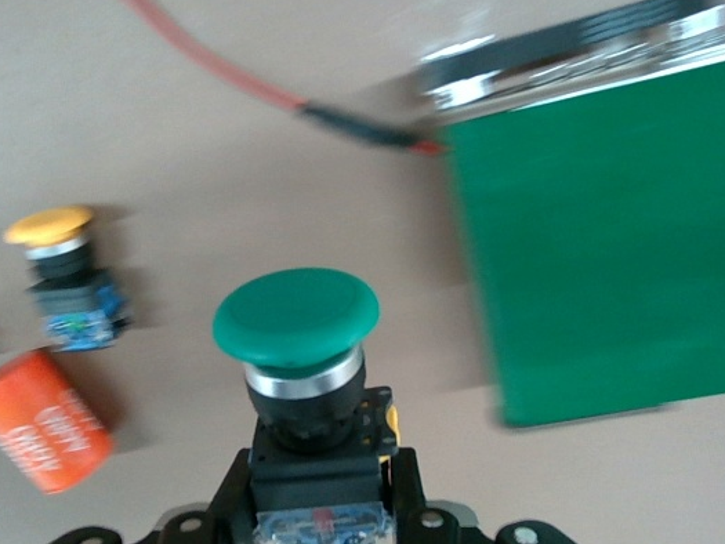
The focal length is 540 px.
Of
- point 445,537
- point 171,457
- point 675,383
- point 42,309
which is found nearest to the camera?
point 445,537

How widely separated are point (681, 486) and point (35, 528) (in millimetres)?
473

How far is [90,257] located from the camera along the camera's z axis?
0.990 ft

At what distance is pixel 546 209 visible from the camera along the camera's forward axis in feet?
0.708

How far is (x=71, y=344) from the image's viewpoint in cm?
30.8

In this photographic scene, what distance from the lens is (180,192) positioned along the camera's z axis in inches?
11.62

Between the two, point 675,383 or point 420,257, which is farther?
point 420,257

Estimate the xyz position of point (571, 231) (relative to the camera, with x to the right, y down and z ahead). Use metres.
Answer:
(0.085, -0.017, 0.218)

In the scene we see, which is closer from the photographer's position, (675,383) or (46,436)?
(675,383)

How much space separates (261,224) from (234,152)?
4.2 centimetres

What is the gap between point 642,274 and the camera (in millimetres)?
223

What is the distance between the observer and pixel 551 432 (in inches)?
13.51

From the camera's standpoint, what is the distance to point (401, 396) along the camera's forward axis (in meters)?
0.339

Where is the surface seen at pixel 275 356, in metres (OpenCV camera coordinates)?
(-0.019, 0.018, 0.116)

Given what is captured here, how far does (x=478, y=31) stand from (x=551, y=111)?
78 mm

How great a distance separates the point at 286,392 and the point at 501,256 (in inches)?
5.26

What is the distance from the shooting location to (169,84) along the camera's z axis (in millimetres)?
272

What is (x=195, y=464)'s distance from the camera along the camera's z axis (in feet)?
1.223

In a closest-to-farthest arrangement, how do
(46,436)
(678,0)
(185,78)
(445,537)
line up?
1. (445,537)
2. (678,0)
3. (185,78)
4. (46,436)

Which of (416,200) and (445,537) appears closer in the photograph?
(445,537)

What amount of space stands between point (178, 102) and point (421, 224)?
0.468 ft

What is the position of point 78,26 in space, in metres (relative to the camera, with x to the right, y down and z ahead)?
(-0.141, -0.122, 0.264)

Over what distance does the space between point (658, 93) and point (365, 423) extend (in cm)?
15.9
